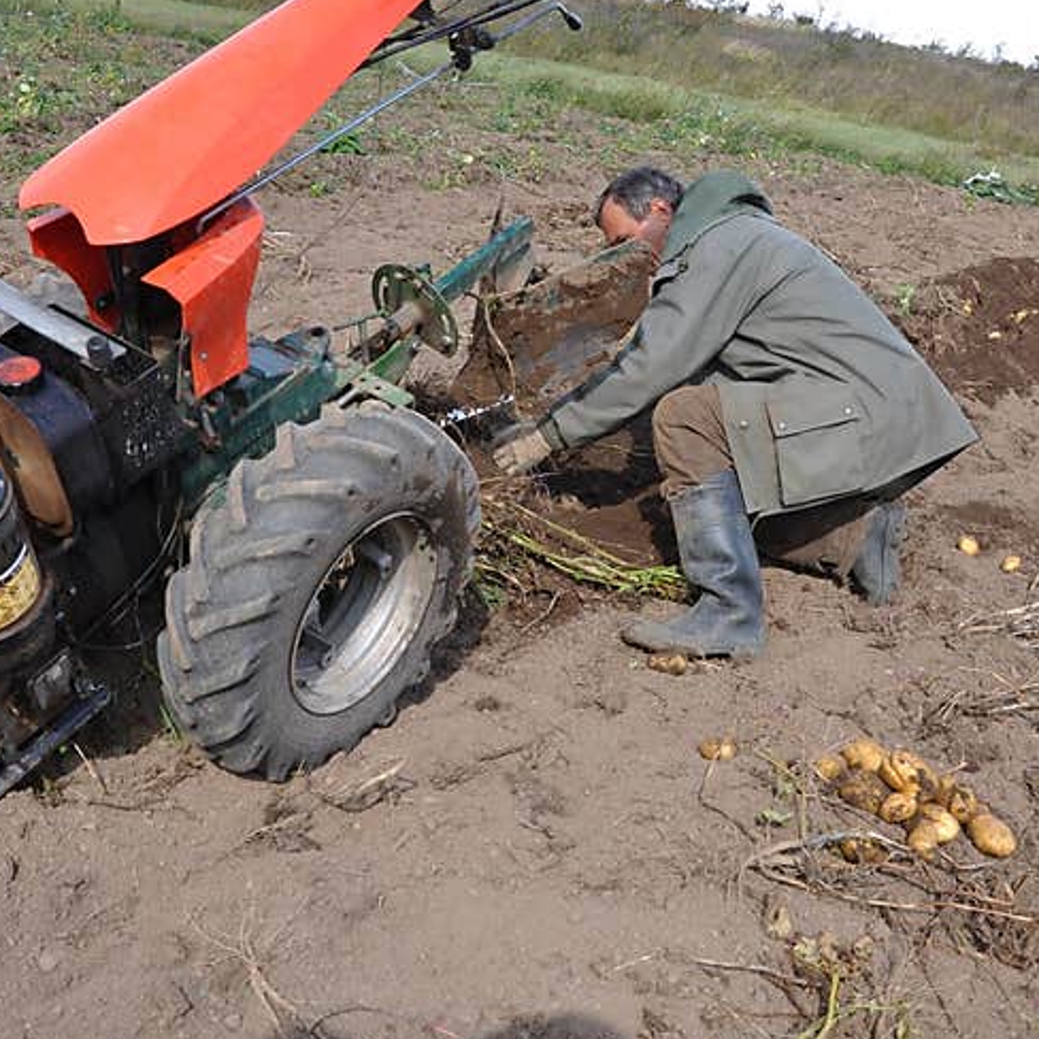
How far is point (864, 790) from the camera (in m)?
3.123
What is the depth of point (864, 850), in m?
2.960
